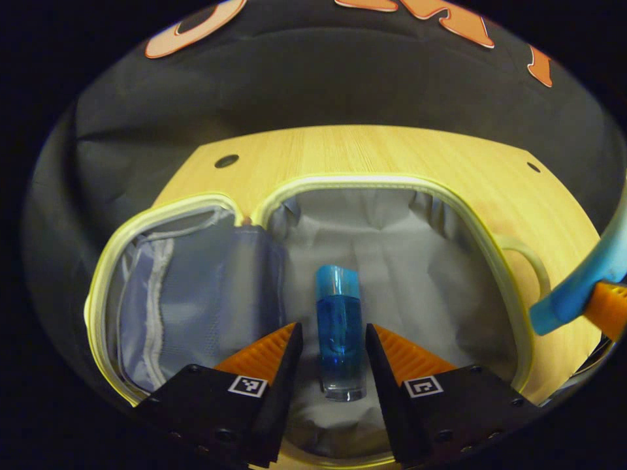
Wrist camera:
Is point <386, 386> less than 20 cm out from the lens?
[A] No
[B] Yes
B

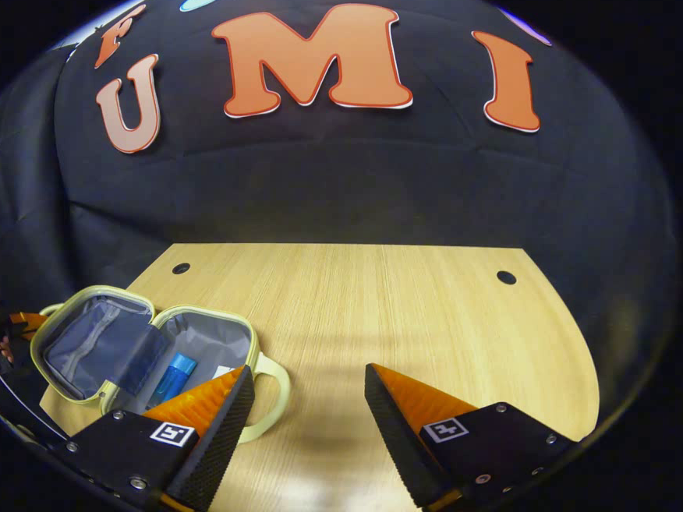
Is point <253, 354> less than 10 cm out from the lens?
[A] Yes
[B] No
B

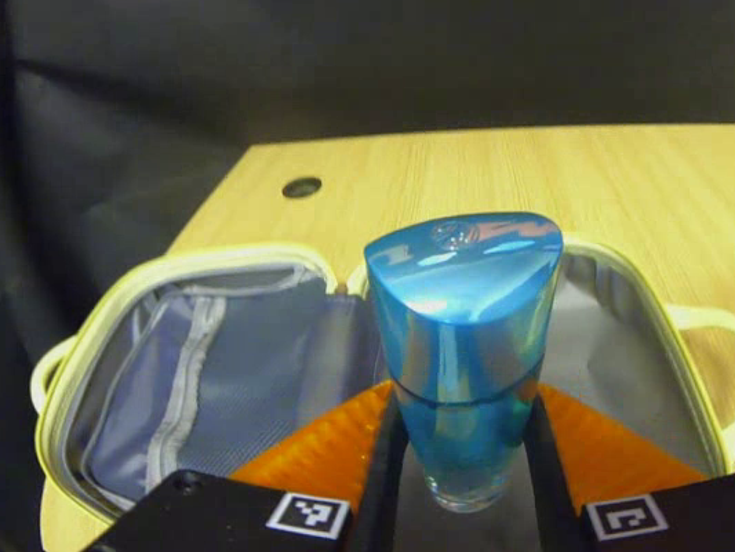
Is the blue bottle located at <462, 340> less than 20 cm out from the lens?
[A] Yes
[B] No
A

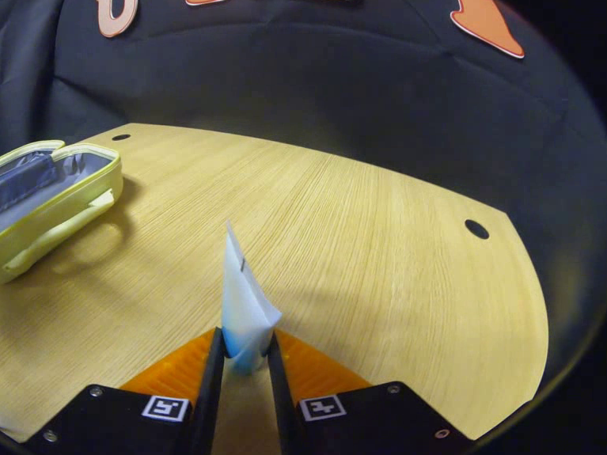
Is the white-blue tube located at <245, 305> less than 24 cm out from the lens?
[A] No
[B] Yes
B

